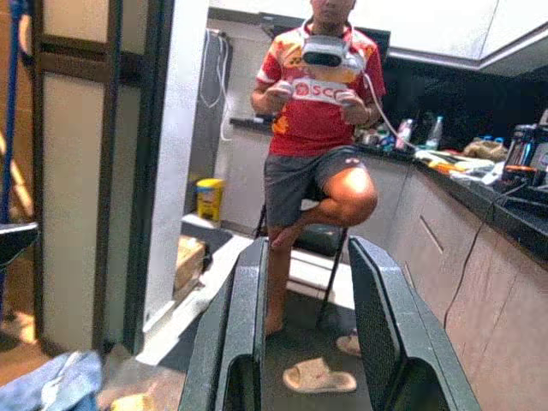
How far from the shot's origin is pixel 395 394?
0.073m

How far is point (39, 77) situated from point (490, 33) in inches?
74.41

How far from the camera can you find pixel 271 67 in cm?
124.7

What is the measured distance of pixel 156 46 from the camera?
891 mm

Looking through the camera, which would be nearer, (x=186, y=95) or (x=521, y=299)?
(x=521, y=299)

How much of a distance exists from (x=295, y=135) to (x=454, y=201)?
56.1cm

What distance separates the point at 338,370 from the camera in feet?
3.989

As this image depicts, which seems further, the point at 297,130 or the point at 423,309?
the point at 297,130

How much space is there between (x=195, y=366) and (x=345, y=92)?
1097mm

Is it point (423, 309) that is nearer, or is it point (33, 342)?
point (423, 309)

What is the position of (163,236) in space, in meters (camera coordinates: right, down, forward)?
(-0.373, 0.118, 1.130)

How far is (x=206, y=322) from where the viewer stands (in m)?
0.075

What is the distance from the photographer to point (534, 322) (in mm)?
580

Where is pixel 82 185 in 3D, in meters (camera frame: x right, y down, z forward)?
(-0.520, -0.041, 0.920)

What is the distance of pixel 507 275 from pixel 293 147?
0.739m

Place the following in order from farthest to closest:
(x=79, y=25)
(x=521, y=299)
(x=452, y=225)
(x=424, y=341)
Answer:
1. (x=452, y=225)
2. (x=79, y=25)
3. (x=521, y=299)
4. (x=424, y=341)

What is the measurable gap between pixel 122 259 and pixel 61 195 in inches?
9.61

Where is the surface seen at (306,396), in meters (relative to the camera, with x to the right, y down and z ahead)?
(0.093, 0.616, 1.091)

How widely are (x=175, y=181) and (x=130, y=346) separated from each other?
544 mm

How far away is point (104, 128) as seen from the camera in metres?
0.839

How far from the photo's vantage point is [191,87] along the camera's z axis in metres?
1.091

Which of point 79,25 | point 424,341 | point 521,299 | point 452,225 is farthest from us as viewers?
point 452,225

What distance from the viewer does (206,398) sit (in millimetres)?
61
